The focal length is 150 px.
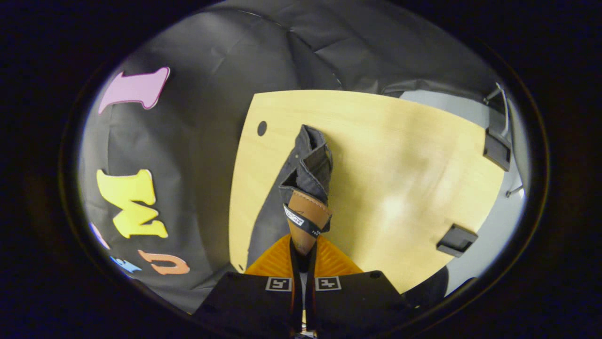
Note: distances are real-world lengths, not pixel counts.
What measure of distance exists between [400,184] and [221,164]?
592 mm

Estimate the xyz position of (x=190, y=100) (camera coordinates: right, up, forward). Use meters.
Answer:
(-0.363, 0.268, 0.333)

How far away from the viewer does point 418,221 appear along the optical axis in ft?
0.672

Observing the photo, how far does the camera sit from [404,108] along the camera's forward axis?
217 mm

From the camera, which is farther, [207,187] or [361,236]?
[207,187]

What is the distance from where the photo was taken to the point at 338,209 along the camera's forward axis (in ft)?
1.018

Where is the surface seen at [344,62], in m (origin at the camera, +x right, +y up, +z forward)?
(0.226, 0.673, 0.579)

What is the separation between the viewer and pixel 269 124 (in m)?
0.441

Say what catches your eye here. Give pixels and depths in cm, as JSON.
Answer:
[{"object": "table", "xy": [400, 165], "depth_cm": 23.3}]

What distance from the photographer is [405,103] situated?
215mm

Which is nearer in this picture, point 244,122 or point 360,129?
point 360,129

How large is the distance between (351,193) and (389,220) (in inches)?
3.99

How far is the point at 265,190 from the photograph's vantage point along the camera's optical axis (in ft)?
1.501

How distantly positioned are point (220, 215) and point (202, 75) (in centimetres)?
68.4

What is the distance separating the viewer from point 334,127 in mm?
311

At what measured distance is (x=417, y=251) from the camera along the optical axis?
0.194 metres

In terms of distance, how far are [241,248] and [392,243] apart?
0.659 m

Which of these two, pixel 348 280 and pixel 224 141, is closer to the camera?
pixel 348 280
